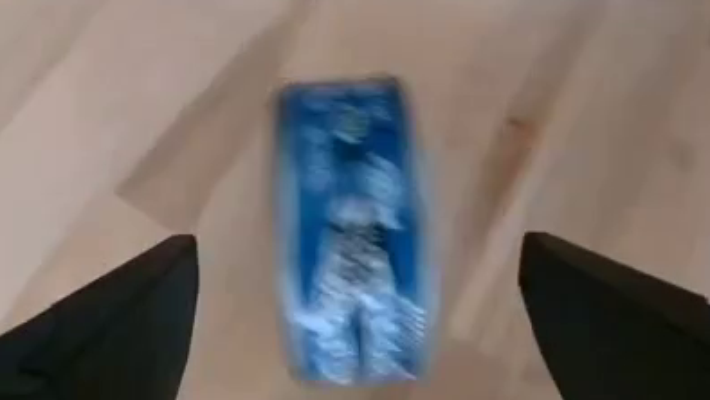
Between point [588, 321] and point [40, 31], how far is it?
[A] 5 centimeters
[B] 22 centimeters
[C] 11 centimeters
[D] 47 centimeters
B

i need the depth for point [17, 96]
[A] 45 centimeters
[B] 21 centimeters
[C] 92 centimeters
B

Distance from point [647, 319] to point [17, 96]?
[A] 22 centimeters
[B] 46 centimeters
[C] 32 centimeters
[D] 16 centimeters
A

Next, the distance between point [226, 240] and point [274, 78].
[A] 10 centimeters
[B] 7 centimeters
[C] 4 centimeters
B

